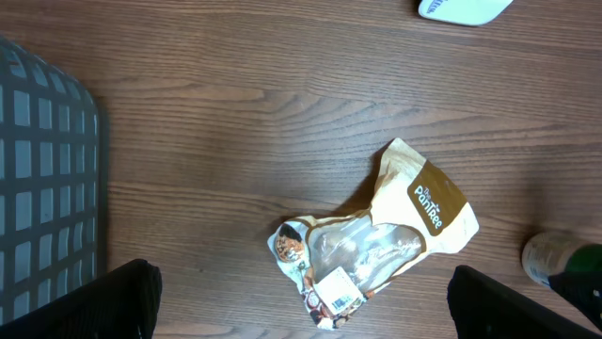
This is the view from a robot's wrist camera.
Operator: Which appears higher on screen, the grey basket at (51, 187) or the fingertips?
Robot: the grey basket at (51, 187)
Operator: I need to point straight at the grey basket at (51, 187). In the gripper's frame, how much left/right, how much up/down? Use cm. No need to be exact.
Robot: 20 to the left / 4 down
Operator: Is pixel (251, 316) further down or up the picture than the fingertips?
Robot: down
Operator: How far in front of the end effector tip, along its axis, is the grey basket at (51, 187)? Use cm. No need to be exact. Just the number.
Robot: 14
